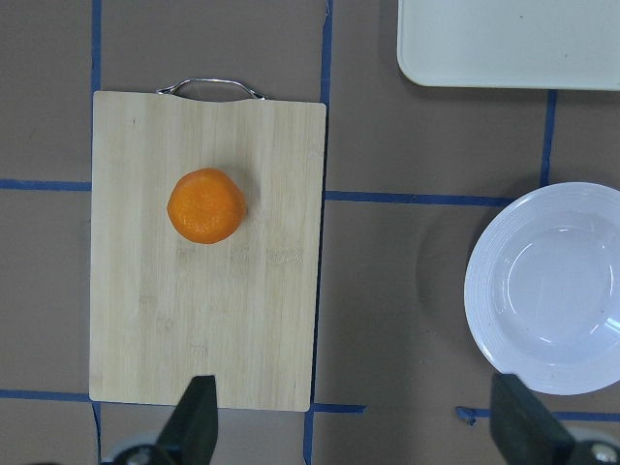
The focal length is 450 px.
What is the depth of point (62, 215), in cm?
48.7
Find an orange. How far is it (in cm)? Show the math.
Location: (205, 205)
Endpoints: (181, 177), (229, 235)
Apparent size = √((229 - 181)² + (235 - 177)²) = 75 px
Physical size ≈ 7.1 cm
Distance = focal length · physical size / apparent size = 450 · 7.1 / 75 = 42.6 cm
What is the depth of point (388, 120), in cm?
47.6
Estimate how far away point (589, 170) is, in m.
0.482
